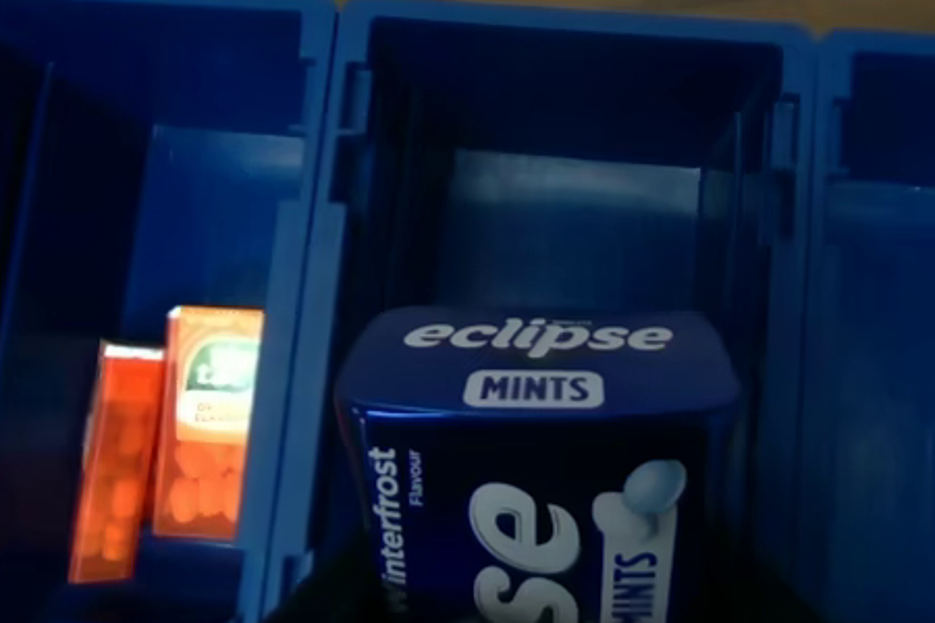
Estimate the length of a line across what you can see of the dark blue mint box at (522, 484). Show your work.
Physical size ≈ 3.3 cm
Edges: (356, 484), (717, 484)
Apparent size = 717 − 356 = 361 px
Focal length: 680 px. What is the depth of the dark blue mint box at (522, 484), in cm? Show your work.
Depth = focal length × physical size ÷ apparent size = 680 × 3.3 ÷ 361 = 6.2 cm
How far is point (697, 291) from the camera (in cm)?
20.7
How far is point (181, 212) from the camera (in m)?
0.220
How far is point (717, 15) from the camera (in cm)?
22.8
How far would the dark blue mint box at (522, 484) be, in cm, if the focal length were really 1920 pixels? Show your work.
Depth = focal length × physical size ÷ apparent size = 1920 × 3.3 ÷ 361 = 17.6 cm
